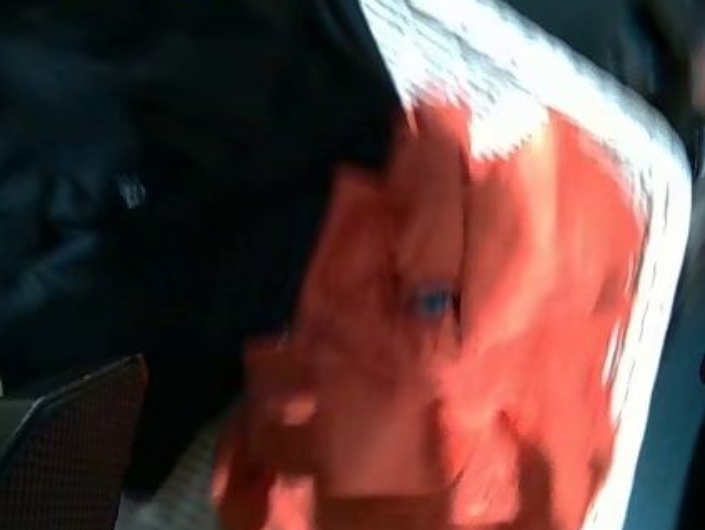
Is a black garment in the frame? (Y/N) Y
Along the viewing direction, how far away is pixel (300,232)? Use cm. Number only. 24.0
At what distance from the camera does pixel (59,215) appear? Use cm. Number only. 21.9
